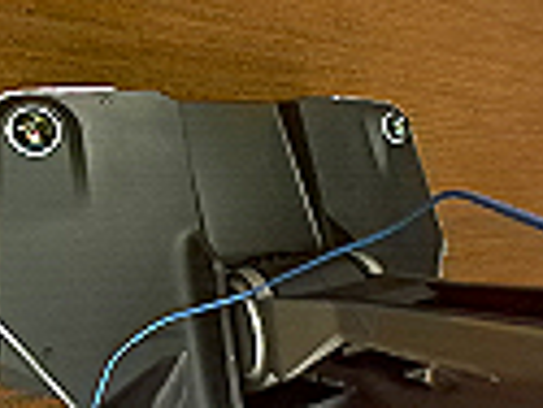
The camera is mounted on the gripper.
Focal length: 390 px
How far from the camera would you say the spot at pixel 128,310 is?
16.2 inches

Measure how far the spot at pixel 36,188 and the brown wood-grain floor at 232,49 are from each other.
18.8 inches

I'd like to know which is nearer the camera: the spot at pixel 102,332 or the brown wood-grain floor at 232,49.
the spot at pixel 102,332

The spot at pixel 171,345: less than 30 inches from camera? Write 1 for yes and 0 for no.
1

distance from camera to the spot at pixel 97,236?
16.6 inches

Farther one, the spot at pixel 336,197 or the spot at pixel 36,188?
the spot at pixel 336,197

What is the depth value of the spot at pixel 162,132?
19.1 inches

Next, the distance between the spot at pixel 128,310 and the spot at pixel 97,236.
3.5 inches

